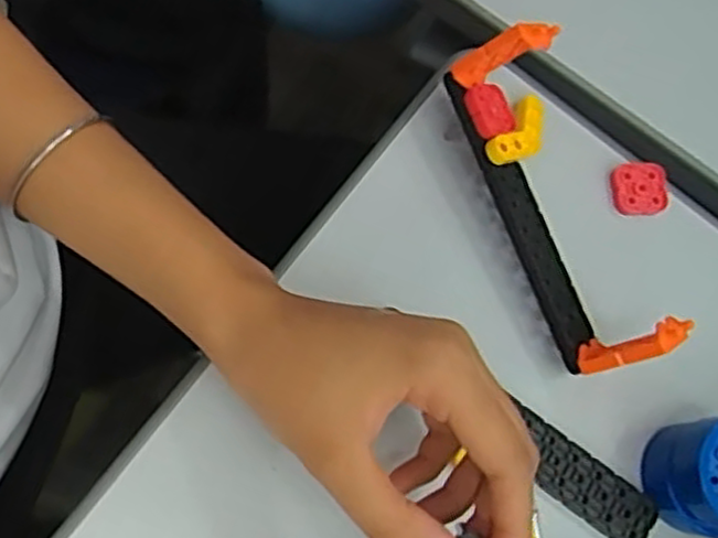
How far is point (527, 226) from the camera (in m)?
0.33
